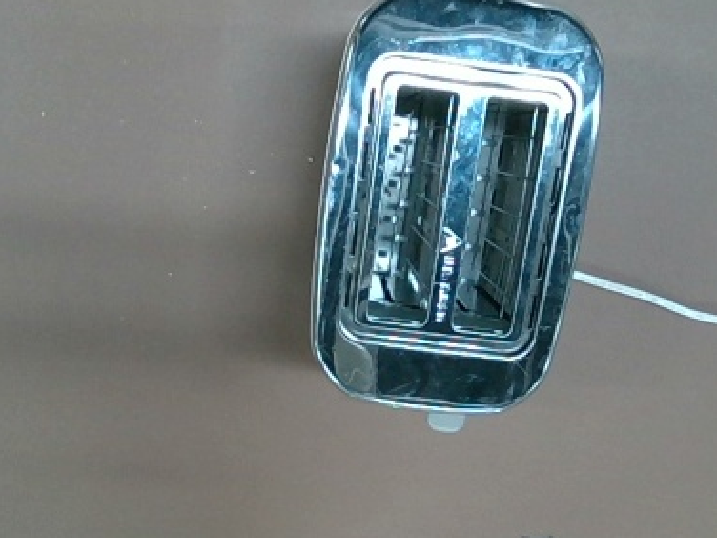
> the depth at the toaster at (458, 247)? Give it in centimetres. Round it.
44 cm
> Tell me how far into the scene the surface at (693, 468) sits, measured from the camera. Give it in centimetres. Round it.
66 cm
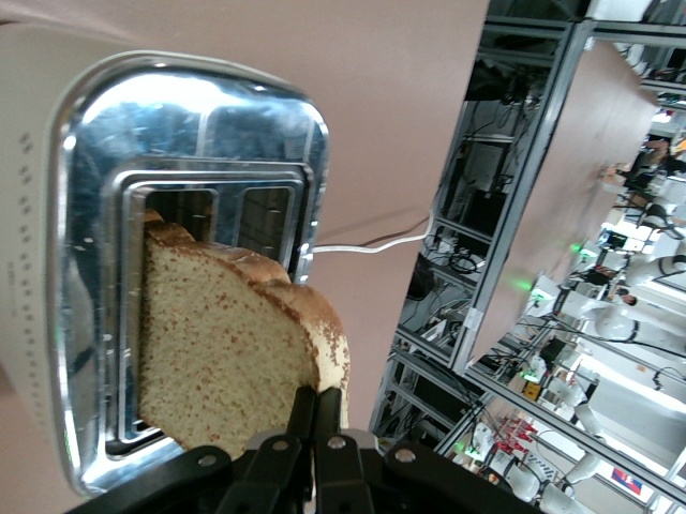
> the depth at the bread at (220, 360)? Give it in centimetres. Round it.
18 cm
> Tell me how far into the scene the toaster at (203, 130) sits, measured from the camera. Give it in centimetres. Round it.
18 cm
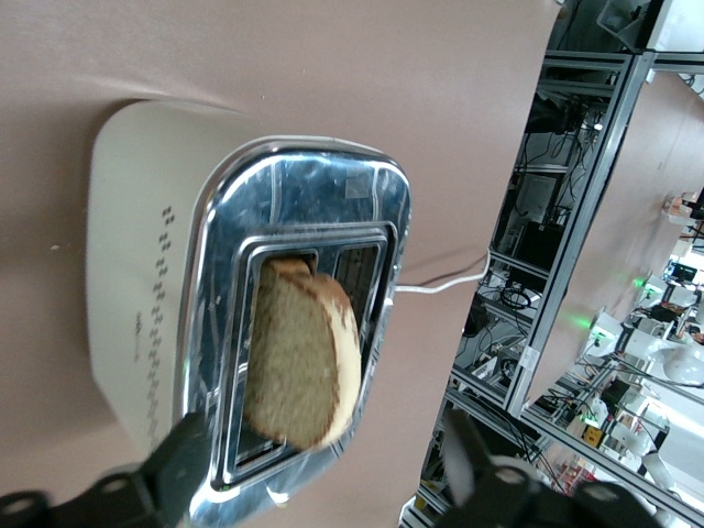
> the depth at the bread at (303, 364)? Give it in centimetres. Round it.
22 cm
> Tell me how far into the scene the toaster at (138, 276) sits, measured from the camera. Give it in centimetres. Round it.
23 cm
